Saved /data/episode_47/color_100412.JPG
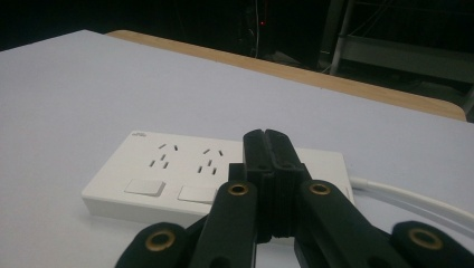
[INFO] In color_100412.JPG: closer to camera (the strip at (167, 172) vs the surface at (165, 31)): the strip at (167, 172)
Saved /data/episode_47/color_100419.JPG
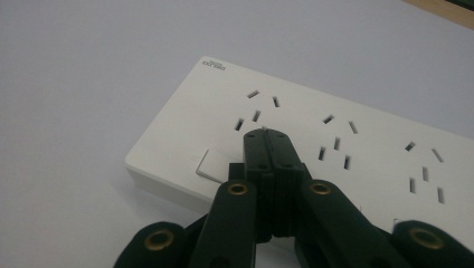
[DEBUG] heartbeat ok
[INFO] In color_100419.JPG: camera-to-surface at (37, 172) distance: 5.1 inches
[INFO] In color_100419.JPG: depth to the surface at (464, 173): 4.8 inches
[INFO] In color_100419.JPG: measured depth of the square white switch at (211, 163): 4.4 inches
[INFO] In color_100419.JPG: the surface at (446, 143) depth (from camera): 5.2 inches
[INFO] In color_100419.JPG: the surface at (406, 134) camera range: 5.2 inches
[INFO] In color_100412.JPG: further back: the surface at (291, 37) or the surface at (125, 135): the surface at (291, 37)
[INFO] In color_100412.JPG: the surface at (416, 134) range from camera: 11.9 inches
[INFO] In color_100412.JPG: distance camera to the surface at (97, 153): 10.3 inches
